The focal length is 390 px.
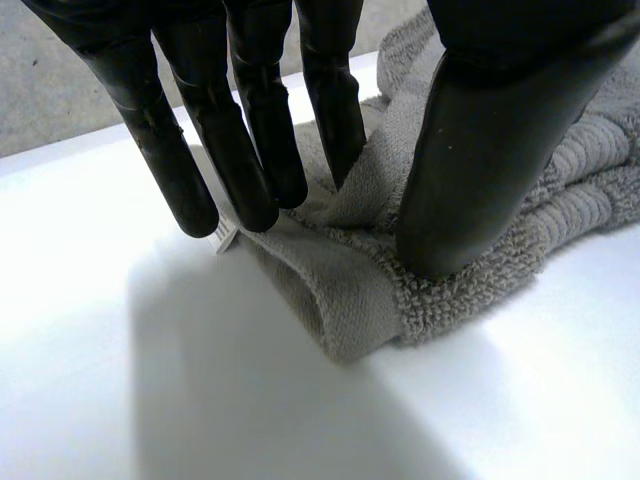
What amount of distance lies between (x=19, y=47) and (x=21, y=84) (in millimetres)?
44

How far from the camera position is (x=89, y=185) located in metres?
0.364

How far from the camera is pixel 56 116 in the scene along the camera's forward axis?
537mm

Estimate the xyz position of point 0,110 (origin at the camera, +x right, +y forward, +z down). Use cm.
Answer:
(-41.9, 50.9, -17.4)

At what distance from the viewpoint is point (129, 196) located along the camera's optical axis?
1.057ft

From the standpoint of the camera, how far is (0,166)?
19.14 inches

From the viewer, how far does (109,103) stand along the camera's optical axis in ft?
1.841

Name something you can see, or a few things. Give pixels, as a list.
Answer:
- small white label (226, 236)

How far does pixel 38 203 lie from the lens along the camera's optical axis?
348mm

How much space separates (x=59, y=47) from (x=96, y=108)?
0.082 metres

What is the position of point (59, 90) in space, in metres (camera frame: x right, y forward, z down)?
(-0.355, 0.529, -0.208)

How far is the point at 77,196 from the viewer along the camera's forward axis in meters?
0.345

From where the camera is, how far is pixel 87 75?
0.536m

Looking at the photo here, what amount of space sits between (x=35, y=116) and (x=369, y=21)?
0.548 metres
